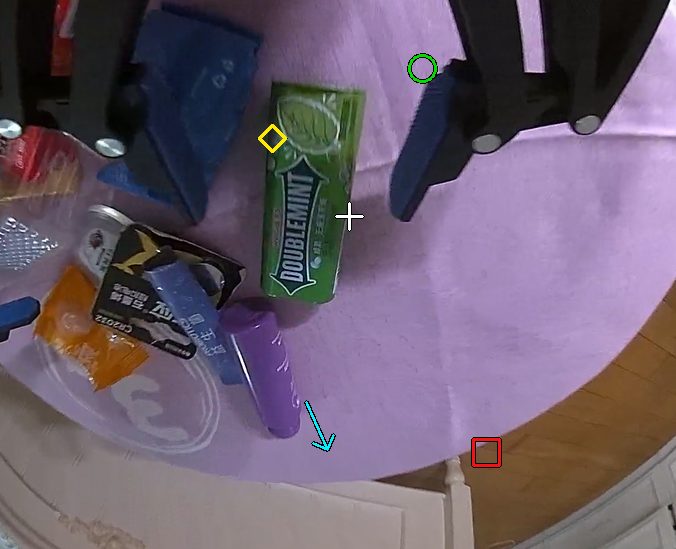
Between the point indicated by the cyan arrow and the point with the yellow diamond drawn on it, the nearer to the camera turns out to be the point with the yellow diamond drawn on it.
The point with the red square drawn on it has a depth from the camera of 112.8 cm.
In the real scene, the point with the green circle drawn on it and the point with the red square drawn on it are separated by 132.9 cm, point to point.
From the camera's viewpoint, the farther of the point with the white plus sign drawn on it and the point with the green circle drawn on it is the point with the white plus sign drawn on it.
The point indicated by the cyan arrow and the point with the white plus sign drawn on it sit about 15.6 cm from each other.
